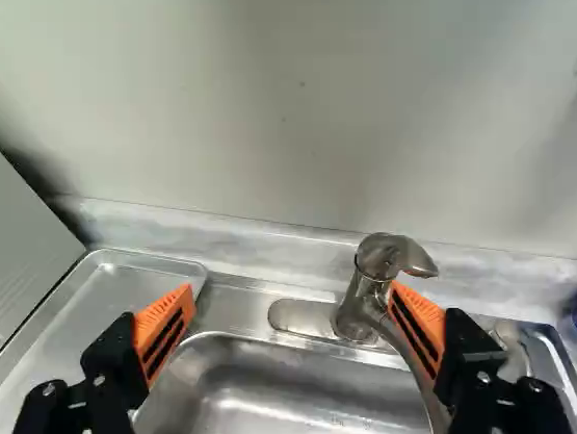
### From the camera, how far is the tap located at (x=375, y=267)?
I'd say 24.8 centimetres.

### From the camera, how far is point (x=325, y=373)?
I'd say 37.5 centimetres.

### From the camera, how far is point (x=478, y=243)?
I'd say 35.9 centimetres.

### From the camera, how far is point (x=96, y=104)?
I'd say 32.6 centimetres.

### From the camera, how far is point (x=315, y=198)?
I'd say 35.9 centimetres.

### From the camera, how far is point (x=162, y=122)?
I'd say 32.5 centimetres.

